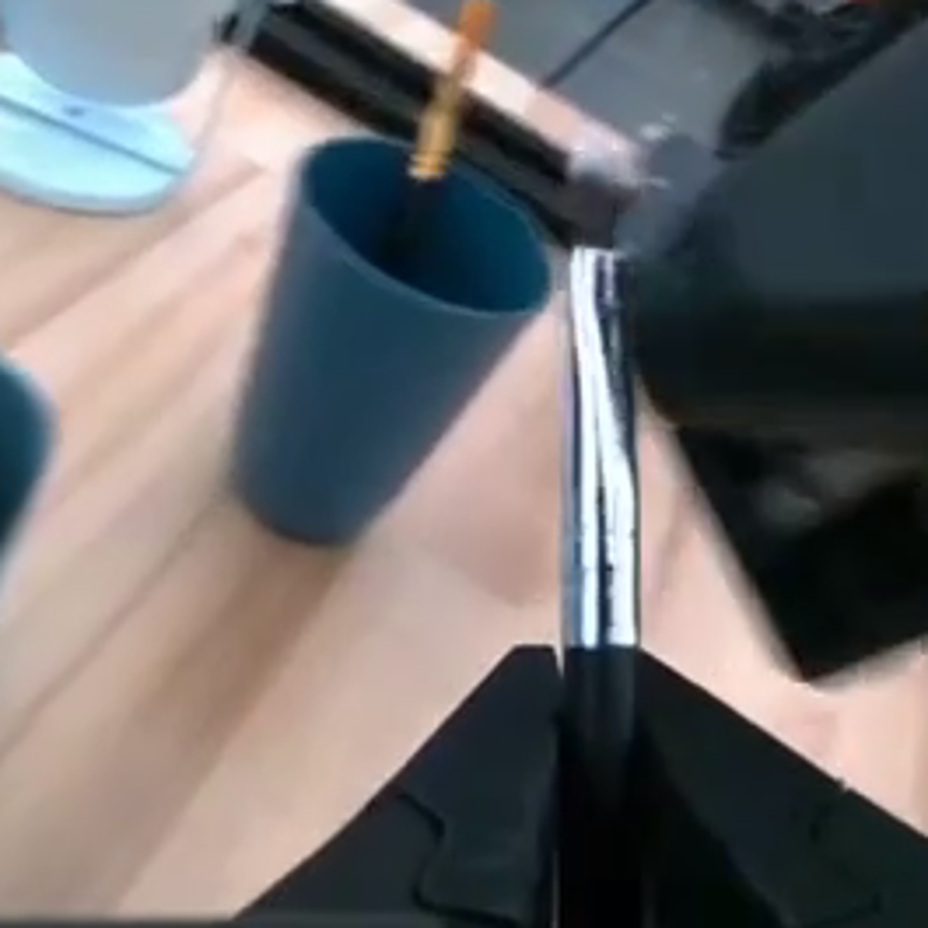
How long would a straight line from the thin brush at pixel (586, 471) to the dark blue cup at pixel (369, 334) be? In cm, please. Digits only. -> 23.6
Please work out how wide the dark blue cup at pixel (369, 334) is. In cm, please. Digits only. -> 7.2
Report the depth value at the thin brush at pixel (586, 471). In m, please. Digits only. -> 0.096
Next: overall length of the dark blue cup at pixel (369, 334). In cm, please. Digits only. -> 12.5
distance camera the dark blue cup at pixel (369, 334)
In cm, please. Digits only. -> 32.3
